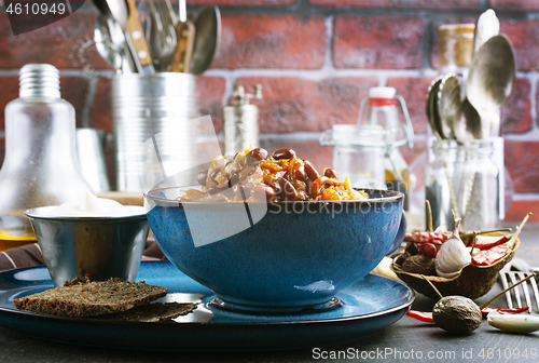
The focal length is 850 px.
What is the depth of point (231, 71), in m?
1.00
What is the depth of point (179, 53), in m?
0.90
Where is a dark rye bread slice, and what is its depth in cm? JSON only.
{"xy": [91, 297], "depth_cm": 45.3}
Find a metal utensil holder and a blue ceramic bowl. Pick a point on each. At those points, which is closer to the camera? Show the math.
Metal utensil holder: at (152, 120), depth ~ 86.4 cm
Blue ceramic bowl: at (276, 245), depth ~ 44.7 cm
Compare the depths: 44.7 < 86.4
Answer: blue ceramic bowl
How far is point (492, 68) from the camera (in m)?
0.75
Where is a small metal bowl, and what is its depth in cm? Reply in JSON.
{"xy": [90, 244], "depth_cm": 51.3}
